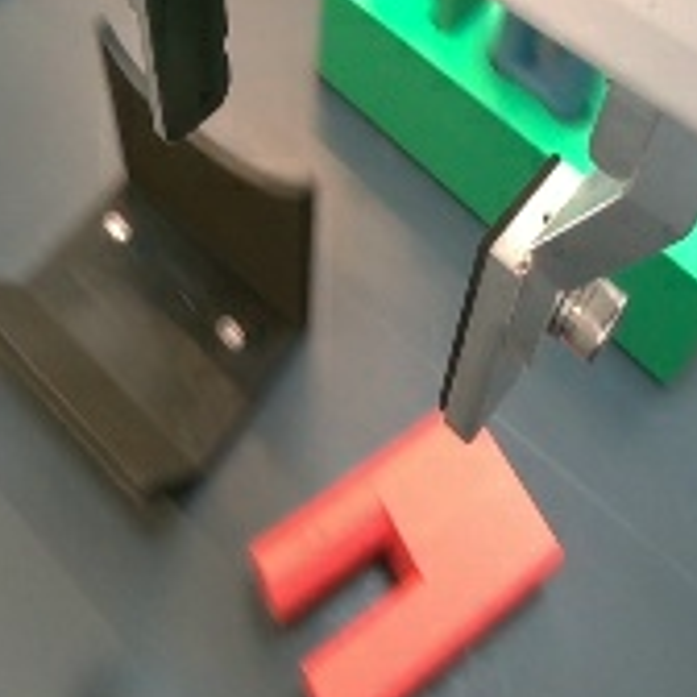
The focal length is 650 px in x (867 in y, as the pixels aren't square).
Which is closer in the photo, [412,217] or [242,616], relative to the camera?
[242,616]

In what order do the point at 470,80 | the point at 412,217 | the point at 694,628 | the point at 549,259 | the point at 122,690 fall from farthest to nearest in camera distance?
the point at 412,217
the point at 470,80
the point at 694,628
the point at 122,690
the point at 549,259

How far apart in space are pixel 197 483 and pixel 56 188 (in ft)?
0.51

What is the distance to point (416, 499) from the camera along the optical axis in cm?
25.1

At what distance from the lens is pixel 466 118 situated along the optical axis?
1.062ft

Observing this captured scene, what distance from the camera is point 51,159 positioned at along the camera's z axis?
0.34 meters

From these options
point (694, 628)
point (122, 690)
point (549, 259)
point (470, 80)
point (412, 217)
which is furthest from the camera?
point (412, 217)

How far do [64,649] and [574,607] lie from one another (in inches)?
7.85

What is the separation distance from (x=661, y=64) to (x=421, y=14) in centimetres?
29.3

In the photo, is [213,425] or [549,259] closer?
[549,259]

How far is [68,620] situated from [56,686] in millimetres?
19

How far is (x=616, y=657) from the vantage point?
0.844 feet

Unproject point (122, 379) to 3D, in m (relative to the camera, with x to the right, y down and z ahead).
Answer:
(-0.101, 0.010, 0.280)

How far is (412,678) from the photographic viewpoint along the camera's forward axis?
0.22 metres

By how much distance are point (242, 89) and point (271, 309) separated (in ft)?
0.42

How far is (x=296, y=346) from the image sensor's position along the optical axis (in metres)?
0.30

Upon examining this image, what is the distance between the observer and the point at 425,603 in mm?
234

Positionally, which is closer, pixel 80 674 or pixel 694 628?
pixel 80 674

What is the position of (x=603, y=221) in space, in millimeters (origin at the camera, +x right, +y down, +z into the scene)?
(37, -14, 98)

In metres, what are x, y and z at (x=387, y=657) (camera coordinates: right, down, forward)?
(0.013, 0.080, 0.225)

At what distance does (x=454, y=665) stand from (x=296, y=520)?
0.07 meters

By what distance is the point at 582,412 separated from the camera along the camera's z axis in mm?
304

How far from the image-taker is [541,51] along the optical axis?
312mm
